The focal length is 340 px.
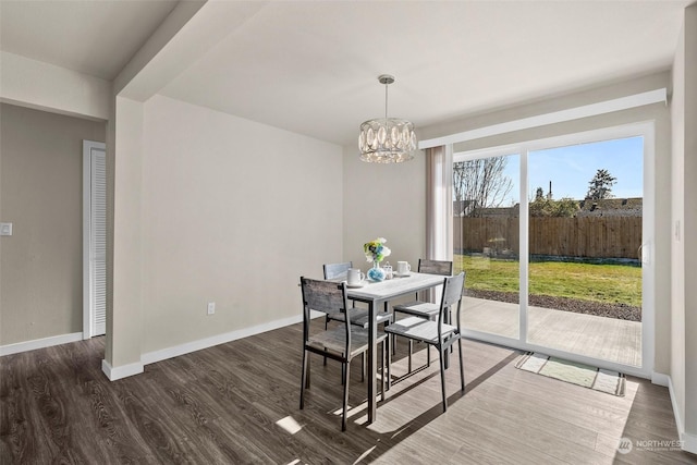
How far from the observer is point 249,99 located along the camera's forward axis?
338 centimetres

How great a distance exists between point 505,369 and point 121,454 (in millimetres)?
3010

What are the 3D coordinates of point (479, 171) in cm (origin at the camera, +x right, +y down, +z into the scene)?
(157, -73, 401)

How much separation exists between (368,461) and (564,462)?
1106 mm

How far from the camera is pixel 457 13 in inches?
78.4

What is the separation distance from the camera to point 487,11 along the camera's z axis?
1.97m

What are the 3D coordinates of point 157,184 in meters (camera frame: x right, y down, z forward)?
(-1.87, -0.47, 3.29)

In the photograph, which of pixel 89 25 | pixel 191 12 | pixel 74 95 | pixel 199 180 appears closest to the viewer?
pixel 191 12

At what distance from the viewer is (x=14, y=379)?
9.24ft

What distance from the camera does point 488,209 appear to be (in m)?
3.94

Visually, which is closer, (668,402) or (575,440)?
(575,440)

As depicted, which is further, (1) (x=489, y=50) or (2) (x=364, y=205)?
(2) (x=364, y=205)

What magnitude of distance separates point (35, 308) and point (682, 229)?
562cm

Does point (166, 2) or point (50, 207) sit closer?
point (166, 2)

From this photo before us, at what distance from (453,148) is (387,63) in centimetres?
181

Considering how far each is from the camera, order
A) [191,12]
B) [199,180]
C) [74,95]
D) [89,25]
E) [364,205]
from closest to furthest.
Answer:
1. [191,12]
2. [89,25]
3. [74,95]
4. [199,180]
5. [364,205]

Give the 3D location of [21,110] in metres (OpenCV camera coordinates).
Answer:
(-3.37, -1.25, 3.45)

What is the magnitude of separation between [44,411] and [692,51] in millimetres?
4792

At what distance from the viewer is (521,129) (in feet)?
11.6

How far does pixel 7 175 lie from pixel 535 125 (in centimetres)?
535

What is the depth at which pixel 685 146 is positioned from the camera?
79.2 inches

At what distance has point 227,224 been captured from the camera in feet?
12.6

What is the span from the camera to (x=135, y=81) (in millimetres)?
2580
